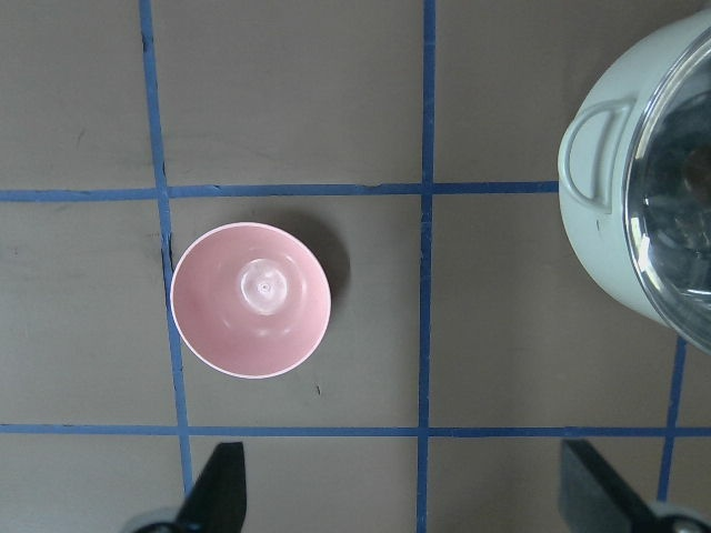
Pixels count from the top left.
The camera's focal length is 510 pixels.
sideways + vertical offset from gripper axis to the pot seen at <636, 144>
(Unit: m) To center the pot seen at <636, 144> on the tool axis, the gripper moves 0.164 m right and 0.118 m up.
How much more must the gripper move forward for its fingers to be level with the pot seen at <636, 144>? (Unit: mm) Moving straight along its axis, the tool tip reaches the level of the pot seen at <636, 144> after 178 mm.
